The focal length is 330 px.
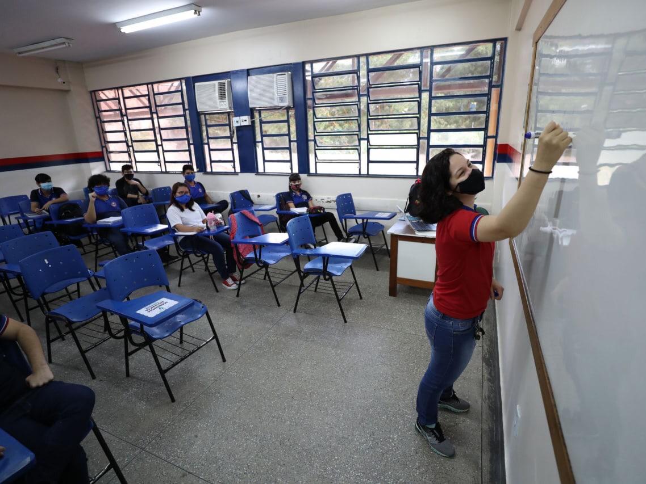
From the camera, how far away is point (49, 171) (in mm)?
7457

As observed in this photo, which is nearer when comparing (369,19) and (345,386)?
(345,386)

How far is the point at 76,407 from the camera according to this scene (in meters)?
1.65

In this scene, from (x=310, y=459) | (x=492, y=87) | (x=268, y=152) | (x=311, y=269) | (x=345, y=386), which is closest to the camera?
(x=310, y=459)

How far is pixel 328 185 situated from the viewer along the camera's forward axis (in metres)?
5.86

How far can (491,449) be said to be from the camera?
197 cm

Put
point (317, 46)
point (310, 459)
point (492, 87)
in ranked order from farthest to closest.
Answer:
point (317, 46)
point (492, 87)
point (310, 459)

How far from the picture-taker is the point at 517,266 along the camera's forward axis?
1.82 m

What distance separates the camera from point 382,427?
212 cm

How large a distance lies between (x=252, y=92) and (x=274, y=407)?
5283mm

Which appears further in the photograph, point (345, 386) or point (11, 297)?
point (11, 297)

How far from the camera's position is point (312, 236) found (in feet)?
12.6

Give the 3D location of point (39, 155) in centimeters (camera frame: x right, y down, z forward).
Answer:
(-613, -188, 731)

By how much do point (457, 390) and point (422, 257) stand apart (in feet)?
5.03

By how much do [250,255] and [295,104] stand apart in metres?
3.04

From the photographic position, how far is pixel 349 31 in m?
5.03

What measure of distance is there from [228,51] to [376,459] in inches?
255

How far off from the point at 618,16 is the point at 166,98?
774 centimetres

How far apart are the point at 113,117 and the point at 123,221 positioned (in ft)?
15.3

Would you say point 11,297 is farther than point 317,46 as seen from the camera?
No

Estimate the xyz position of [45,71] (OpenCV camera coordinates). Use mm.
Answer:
(-5835, -3595, 7095)

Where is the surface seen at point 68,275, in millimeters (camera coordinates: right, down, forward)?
(-2307, 304, 3060)

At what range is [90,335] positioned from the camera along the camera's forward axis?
10.9 ft
